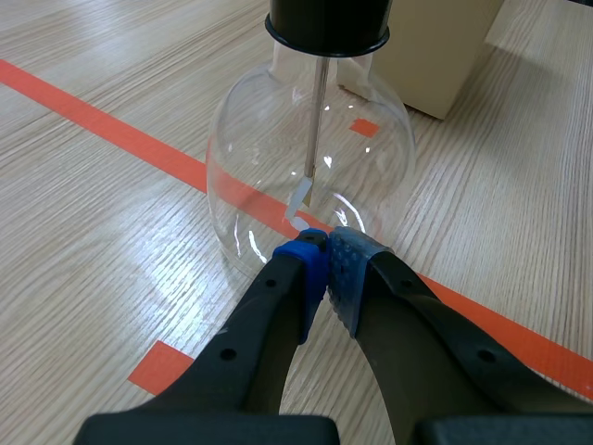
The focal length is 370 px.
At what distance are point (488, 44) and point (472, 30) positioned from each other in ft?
0.608

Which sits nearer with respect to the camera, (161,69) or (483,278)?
(483,278)

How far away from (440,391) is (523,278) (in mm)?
165

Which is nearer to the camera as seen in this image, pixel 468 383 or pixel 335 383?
pixel 468 383

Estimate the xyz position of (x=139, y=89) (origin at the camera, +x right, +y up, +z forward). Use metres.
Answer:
(-0.122, 0.107, 0.276)

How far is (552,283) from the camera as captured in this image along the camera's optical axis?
0.665ft

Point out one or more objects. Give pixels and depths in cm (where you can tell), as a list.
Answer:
- box (435, 56): 25.5 cm
- pale foil strip (297, 200)
- thin rod (318, 120): 12.3 cm
- stopper (327, 23): 10.2 cm

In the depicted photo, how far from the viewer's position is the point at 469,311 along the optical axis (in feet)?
0.615

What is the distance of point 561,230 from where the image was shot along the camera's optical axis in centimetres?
22.8

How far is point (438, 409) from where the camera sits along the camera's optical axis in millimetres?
71

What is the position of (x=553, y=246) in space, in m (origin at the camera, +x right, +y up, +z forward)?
(0.155, -0.010, 0.220)

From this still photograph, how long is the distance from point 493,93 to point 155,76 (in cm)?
29.0

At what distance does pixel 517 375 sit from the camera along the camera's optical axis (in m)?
0.062

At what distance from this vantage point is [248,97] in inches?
5.16

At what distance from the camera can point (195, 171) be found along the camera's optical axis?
23.1 centimetres

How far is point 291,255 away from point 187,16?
0.348 meters

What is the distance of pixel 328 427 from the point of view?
0.044m

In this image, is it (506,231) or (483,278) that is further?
(506,231)
